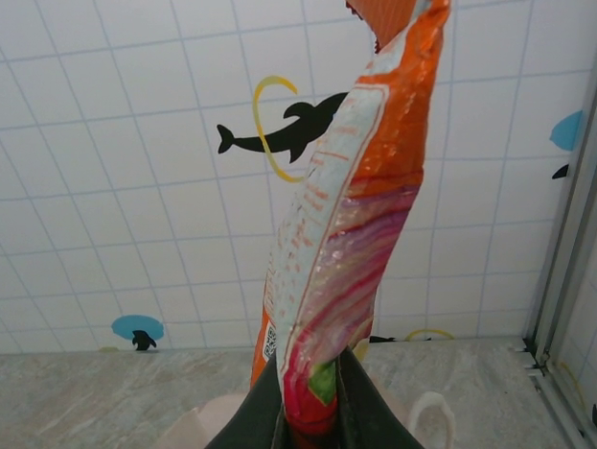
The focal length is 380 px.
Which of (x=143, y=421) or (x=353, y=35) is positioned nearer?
(x=353, y=35)

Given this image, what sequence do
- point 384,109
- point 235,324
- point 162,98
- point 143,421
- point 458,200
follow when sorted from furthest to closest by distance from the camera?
point 235,324
point 143,421
point 458,200
point 162,98
point 384,109

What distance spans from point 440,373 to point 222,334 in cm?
33.7

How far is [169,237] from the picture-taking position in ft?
1.74

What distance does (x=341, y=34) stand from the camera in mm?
388

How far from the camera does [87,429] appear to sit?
0.50 meters

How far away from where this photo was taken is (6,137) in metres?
0.47

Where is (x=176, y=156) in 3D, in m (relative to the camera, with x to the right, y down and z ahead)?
(-0.152, -0.084, 0.469)

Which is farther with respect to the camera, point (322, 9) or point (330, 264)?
point (322, 9)

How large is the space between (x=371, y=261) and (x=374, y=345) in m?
0.55

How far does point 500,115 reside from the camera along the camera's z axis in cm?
41.5

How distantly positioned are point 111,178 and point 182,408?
0.32 m

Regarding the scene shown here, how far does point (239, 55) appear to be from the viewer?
406 mm

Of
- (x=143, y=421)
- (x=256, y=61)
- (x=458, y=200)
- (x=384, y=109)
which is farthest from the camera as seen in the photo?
(x=143, y=421)

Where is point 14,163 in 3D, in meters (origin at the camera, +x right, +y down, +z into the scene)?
(-0.369, -0.079, 0.488)

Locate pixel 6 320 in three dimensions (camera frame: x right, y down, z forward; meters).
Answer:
(-0.494, 0.163, 0.635)

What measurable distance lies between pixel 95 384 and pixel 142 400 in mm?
93

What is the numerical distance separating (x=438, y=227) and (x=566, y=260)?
162 millimetres

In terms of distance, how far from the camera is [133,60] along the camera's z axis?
1.364ft

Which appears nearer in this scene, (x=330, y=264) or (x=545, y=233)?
(x=330, y=264)

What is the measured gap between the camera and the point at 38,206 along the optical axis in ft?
1.70

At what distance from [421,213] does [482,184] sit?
81 mm

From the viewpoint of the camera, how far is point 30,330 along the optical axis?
25.29 inches
